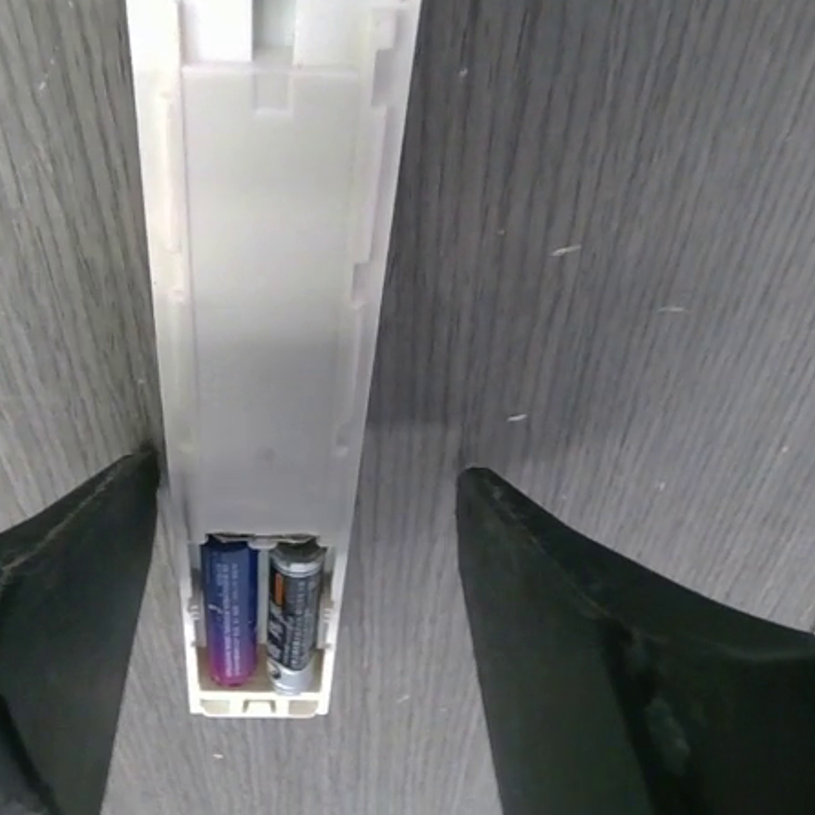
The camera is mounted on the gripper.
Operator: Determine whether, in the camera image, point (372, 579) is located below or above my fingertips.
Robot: Below
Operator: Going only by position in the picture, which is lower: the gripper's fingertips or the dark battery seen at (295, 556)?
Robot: The dark battery seen at (295, 556)
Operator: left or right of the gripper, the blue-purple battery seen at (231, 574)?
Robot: Left
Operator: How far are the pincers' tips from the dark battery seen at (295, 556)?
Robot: 0.020 meters
